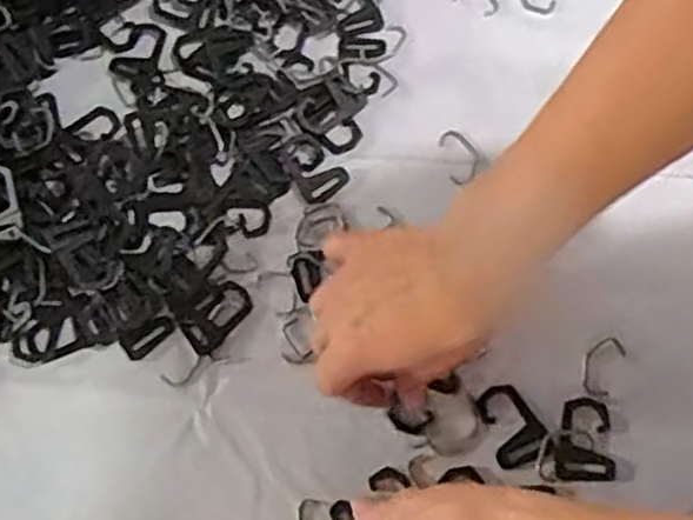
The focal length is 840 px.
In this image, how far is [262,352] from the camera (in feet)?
1.497

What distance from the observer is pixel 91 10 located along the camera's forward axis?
21.13 inches

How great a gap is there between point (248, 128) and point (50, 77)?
135mm

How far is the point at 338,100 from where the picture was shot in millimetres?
512

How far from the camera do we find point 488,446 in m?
0.431

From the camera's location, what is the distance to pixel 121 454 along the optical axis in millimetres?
440

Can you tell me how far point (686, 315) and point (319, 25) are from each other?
281mm

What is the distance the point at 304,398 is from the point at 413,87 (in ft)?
0.671

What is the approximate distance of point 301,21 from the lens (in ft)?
1.742

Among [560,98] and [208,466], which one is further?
[208,466]

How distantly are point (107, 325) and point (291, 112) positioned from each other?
0.546ft

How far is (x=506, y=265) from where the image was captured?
34.0 centimetres

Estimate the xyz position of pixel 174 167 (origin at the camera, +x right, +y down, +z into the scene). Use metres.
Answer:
(-0.103, -0.055, 0.500)

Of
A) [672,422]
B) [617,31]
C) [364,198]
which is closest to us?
[617,31]

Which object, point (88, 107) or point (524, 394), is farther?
point (88, 107)

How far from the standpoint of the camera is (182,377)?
0.452 metres

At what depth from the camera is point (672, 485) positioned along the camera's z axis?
41.8 centimetres

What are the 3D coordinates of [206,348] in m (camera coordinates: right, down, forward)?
(-0.077, 0.049, 0.458)

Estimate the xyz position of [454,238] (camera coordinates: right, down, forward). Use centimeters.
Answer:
(4.5, -0.9, 34.9)

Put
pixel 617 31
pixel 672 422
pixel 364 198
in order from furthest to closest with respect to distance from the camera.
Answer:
1. pixel 364 198
2. pixel 672 422
3. pixel 617 31

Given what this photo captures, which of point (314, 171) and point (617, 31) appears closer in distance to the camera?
point (617, 31)

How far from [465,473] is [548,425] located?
51mm

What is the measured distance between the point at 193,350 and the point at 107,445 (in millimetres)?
67
